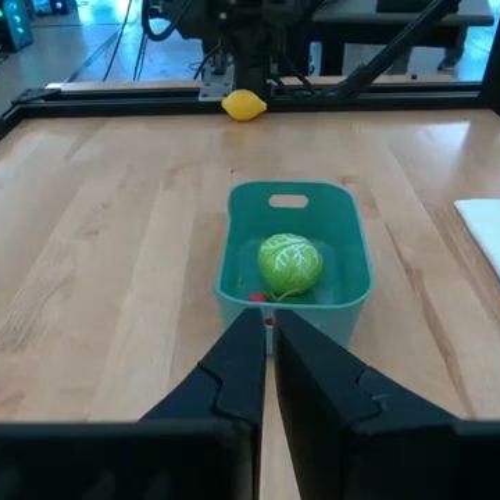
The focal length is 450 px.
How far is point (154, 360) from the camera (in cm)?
30.8
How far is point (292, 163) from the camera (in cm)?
53.7
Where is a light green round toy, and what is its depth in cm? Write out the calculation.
Position in the image: (289, 257)
Endpoints: (276, 235), (303, 290)
Span in the image = √((303 − 276)² + (290 − 235)²) = 61 px
Physical span ≈ 4.6 cm
Distance from the camera = focal length × physical span / span in the image = 450 × 4.6 / 61 = 33.9 cm
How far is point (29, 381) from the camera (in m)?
0.298
